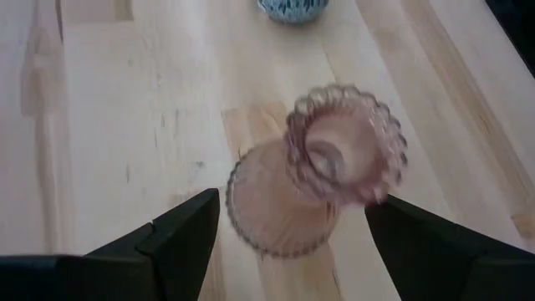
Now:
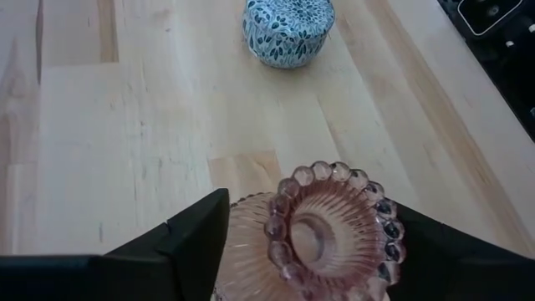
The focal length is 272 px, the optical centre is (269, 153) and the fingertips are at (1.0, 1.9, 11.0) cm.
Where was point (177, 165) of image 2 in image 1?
[193, 115]
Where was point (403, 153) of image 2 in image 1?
[408, 104]
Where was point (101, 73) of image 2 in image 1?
[118, 32]
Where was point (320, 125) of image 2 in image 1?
[327, 78]
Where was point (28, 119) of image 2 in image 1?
[55, 74]
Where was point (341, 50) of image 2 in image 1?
[349, 3]
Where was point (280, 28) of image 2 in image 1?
out of view
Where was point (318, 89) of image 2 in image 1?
[325, 44]
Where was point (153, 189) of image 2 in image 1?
[171, 136]
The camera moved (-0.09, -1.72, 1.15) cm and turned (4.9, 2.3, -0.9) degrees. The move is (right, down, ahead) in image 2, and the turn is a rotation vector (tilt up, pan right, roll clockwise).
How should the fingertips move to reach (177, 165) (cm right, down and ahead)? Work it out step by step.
Same point in image 1: (193, 115)
Lens distortion: small
Without the rotation = (193, 115) rotated by (-4.9, -2.3, 0.9) degrees = (182, 137)
Disparity in y = 137 - 165 = -28 px
Pixels from centre = 137 - 153 = -16 px
Depth = (focal length · move down - pixels from centre · move ahead) / disparity = (272 · (-1.72) - (-16) · 1.15) / (-28) = (-467.84 - (-18.4)) / (-28) = -449.44 / (-28) = 16.1 cm
Right of the camera = (x - centre x) · depth / focal length = (177 - 269) · 16.1 / 272 = -5.4 cm
Down from the camera = (y - centre y) · depth / focal length = (165 - 153) · 16.1 / 272 = 0.7 cm
Offset = (right, down, depth) - fingertips = (-5.4, 0.7, 16.1) - (1.0, 1.9, 11.0) = (-6.4, -1.2, 5.1) cm
Would closing now pinch that exact spot? no
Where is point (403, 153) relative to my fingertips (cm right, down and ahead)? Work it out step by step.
Same point in image 1: (408, 104)
Lens distortion: small
Without the rotation = (408, 104) rotated by (-4.9, -2.3, 0.9) degrees = (394, 130)
Disparity in y = 130 - 153 = -23 px
Pixels from centre = 130 - 153 = -23 px
Depth = (focal length · move down - pixels from centre · move ahead) / disparity = (272 · (-1.72) - (-23) · 1.15) / (-23) = (-467.84 - (-26.45)) / (-23) = -441.39 / (-23) = 19.2 cm
Right of the camera = (x - centre x) · depth / focal length = (403 - 269) · 19.2 / 272 = 9.5 cm
Down from the camera = (y - centre y) · depth / focal length = (153 - 153) · 19.2 / 272 = 0.0 cm
Offset = (right, down, depth) - fingertips = (9.5, 0.0, 19.2) - (1.0, 1.9, 11.0) = (8.5, -1.9, 8.2) cm
Would closing now pinch that exact spot? no
